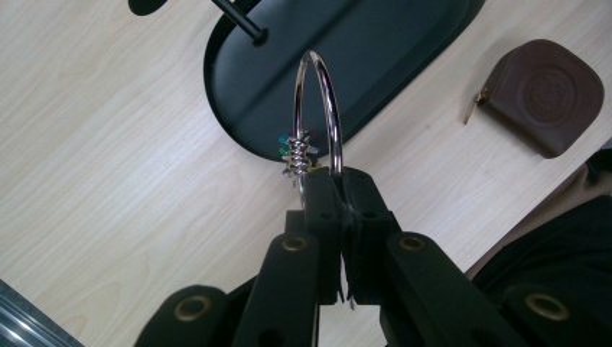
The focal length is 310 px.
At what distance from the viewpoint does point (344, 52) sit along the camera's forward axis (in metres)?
0.299

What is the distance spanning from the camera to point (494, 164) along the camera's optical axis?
12.94 inches

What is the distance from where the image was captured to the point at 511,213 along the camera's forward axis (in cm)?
33.7

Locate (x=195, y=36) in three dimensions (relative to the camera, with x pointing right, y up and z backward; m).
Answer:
(-0.101, 0.126, -0.287)

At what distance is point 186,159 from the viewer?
0.300 metres

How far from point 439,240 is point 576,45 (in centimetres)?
24.8

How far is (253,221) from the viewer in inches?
12.33

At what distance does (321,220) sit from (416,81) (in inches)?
10.78

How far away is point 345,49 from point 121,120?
0.726ft

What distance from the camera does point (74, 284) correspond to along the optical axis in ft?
0.998

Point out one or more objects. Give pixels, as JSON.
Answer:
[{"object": "large silver key ring", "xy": [318, 109]}]

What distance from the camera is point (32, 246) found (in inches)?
11.67

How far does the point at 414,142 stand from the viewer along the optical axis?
31.8cm

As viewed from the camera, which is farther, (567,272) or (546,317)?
(567,272)

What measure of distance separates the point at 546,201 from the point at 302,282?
0.448 metres

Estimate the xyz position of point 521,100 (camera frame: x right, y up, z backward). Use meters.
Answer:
(0.208, 0.069, -0.296)

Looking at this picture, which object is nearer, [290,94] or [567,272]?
[290,94]

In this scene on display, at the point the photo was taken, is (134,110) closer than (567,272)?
Yes
